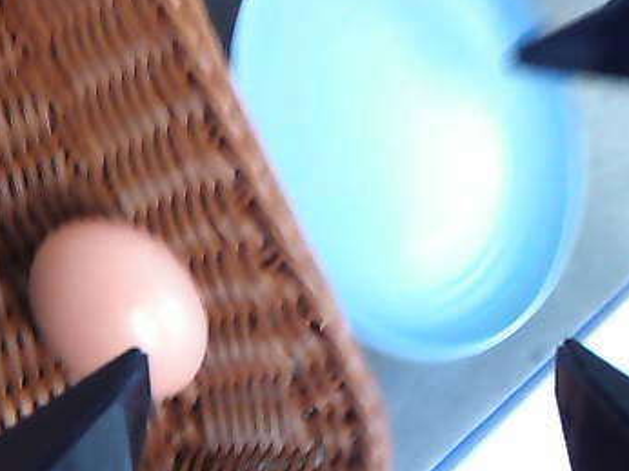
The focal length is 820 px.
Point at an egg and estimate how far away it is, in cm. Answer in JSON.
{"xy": [119, 304], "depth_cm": 23.1}
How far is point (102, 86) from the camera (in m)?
0.269
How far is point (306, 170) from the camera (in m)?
0.354
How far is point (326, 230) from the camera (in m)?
0.352
